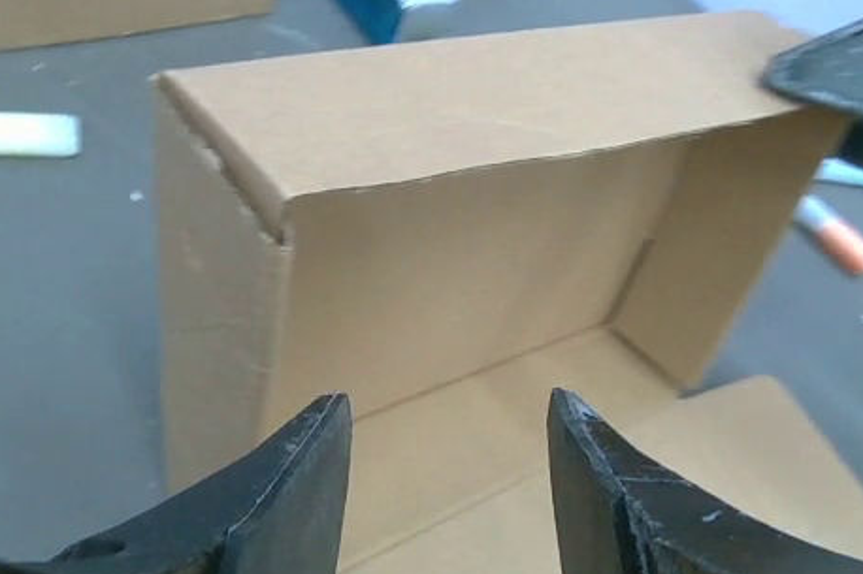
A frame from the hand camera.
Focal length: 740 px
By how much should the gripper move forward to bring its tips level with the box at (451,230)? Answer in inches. 4.9 inches
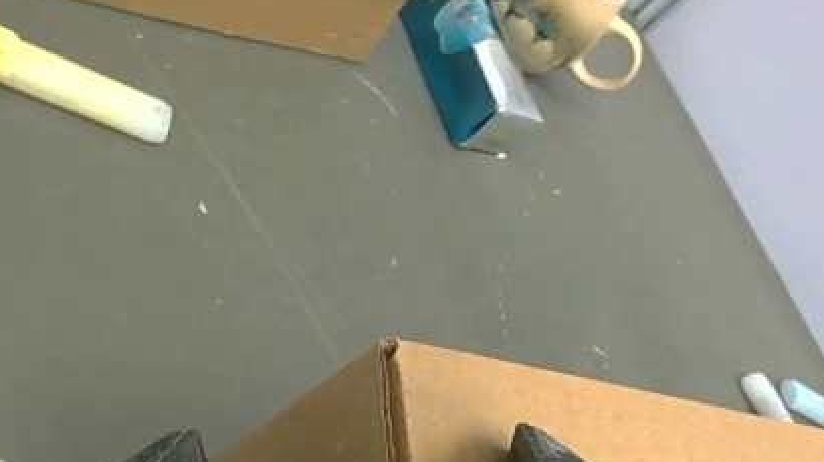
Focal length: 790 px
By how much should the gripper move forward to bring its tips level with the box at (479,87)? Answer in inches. 15.0 inches
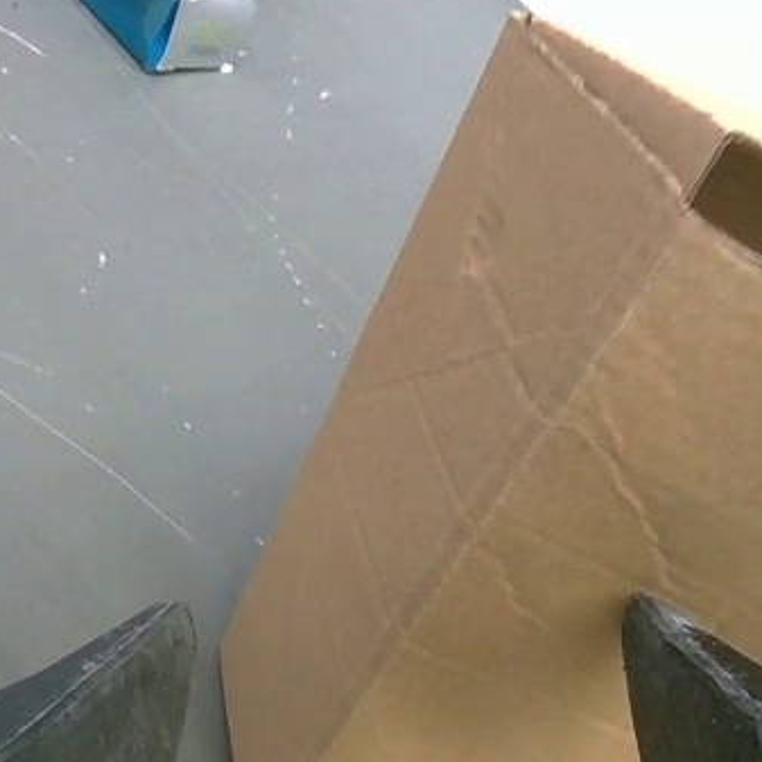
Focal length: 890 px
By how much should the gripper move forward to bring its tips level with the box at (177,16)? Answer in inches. 12.8 inches
